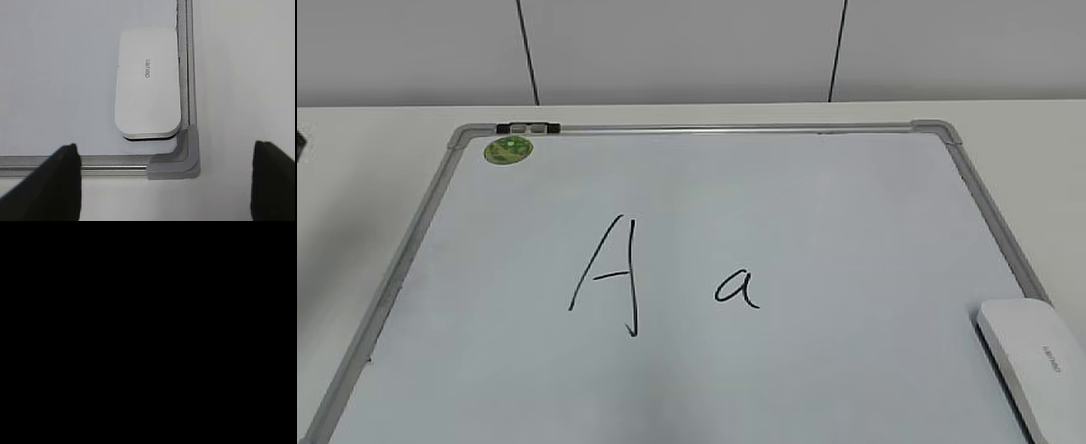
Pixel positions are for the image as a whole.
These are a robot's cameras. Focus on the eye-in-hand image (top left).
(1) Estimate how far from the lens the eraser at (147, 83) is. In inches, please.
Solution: approx. 14.7 inches
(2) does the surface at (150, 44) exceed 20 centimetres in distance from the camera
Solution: yes
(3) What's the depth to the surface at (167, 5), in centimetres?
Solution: approx. 45.2 centimetres
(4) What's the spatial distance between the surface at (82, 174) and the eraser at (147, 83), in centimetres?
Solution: approx. 10.7 centimetres
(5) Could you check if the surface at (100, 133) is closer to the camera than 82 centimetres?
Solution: yes
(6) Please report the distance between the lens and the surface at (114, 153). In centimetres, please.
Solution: approx. 35.5 centimetres
